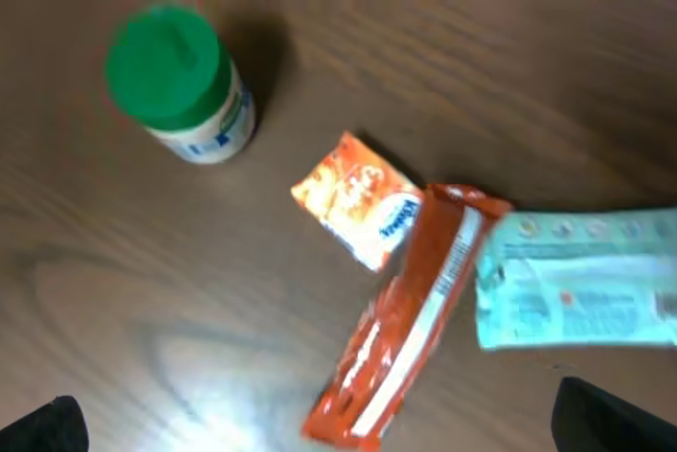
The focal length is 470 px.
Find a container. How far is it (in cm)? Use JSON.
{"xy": [176, 85], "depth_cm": 25.0}
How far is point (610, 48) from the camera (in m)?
0.30
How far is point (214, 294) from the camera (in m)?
0.32
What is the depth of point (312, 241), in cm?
31.2
